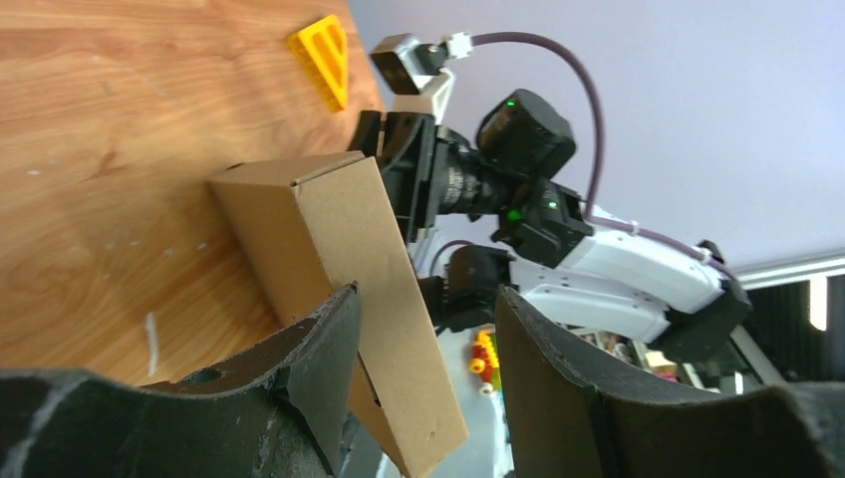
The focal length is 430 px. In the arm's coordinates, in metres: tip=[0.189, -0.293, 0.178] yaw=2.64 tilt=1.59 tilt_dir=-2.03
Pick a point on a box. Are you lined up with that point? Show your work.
Box: pixel (306, 204)
Spot straight below the gripper: (89, 373)
Gap right in the picture ≈ -0.027 m, ignoring height (the point only appears right of the landing spot because of the viewpoint)
Gap up in the picture ≈ 0.033 m
Picture right, in the arm's axes = (cos(yaw), sin(yaw)) = (cos(2.64), sin(2.64)) = (-0.877, 0.481)
Picture up, in the arm's axes = (-sin(yaw), cos(yaw)) = (-0.481, -0.877)
Move = gap right × picture right + gap up × picture up = -0.027 × (-0.877, 0.481) + 0.033 × (-0.481, -0.877) = (0.008, -0.042) m
Goal = tip + move = (0.189, -0.293) + (0.008, -0.042) = (0.197, -0.335) m
Length of the move = √(0.008² + (-0.042)²) = 0.043 m
Lined up (within 0.02 m)? 0.043 ≥ 0.02, so no
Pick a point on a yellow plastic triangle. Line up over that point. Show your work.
Yellow plastic triangle: pixel (318, 44)
Spot straight below the gripper: (89, 373)
Gap right in the picture ≈ 0.039 m
Gap up in the picture ≈ 0.419 m
Picture right, in the arm's axes = (cos(yaw), sin(yaw)) = (cos(2.64), sin(2.64)) = (-0.877, 0.481)
Picture up, in the arm's axes = (-sin(yaw), cos(yaw)) = (-0.481, -0.877)
Move = gap right × picture right + gap up × picture up = 0.039 × (-0.877, 0.481) + 0.419 × (-0.481, -0.877) = (-0.236, -0.349) m
Goal = tip + move = (0.189, -0.293) + (-0.236, -0.349) = (-0.047, -0.642) m
Length of the move = √((-0.236)² + (-0.349)²) = 0.421 m
Lined up before moving (within 0.02 m)? 0.421 ≥ 0.02, so no
